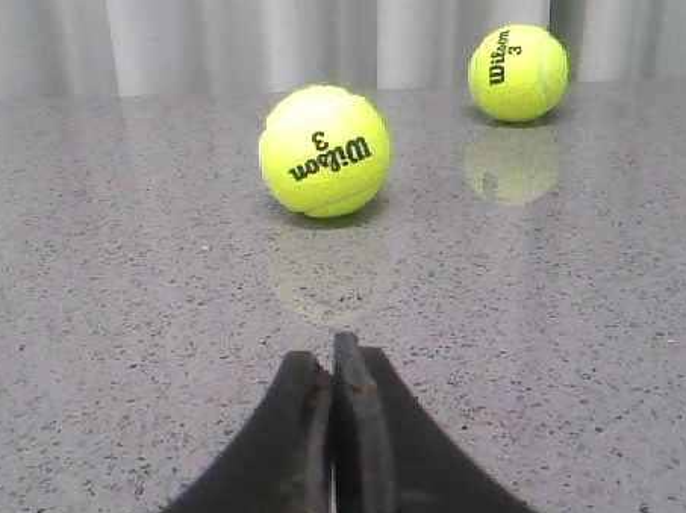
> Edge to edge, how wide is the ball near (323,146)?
6.6 centimeters
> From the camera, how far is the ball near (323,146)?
35.9 centimeters
